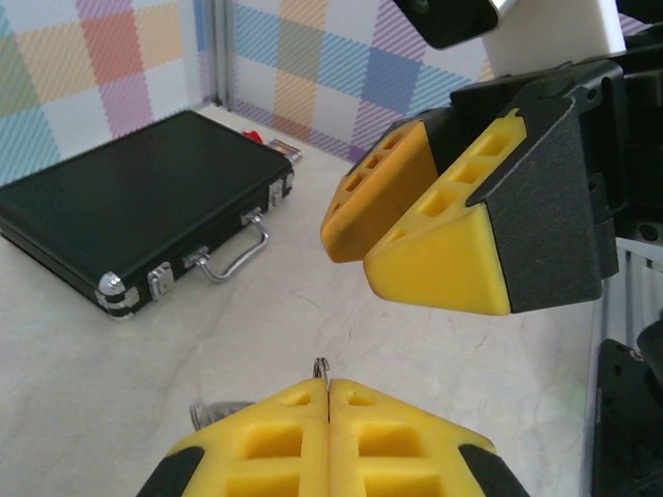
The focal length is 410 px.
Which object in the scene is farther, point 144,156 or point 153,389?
point 144,156

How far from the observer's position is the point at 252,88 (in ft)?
2.64

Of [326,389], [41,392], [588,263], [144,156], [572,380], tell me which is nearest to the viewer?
[326,389]

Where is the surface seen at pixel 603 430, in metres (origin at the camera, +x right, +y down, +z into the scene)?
(0.270, 0.175, 0.391)

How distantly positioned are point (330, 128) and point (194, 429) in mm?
584

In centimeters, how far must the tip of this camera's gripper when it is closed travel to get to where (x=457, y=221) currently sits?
5.4

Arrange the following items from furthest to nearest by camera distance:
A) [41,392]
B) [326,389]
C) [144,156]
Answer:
[144,156], [41,392], [326,389]

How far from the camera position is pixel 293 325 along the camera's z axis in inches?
17.25

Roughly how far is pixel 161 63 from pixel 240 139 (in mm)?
254

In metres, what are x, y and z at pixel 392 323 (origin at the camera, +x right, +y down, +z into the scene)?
(0.075, 0.083, 0.459)

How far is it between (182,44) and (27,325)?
21.26 inches

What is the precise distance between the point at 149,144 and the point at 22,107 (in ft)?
0.56

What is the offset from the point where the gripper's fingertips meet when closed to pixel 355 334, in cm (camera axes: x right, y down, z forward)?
(3.2, 5.7, 34.9)

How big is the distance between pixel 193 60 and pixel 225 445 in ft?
2.68

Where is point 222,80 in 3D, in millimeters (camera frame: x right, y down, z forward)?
(-204, -335, 799)

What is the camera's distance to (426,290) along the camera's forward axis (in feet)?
0.38

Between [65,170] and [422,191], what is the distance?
46.0 centimetres

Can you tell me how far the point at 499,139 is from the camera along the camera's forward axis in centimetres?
11.5

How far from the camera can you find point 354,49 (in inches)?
26.13

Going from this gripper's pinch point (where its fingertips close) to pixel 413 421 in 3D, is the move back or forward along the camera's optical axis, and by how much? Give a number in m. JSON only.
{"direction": "back", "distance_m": 0.022}

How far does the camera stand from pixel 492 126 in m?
0.12

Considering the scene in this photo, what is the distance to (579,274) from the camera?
114mm

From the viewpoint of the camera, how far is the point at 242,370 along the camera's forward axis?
394 millimetres

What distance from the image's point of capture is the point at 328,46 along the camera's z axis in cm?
68.2

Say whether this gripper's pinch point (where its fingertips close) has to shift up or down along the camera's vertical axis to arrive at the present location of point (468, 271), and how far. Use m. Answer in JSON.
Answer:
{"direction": "up", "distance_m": 0.029}

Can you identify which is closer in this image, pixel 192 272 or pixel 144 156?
pixel 192 272
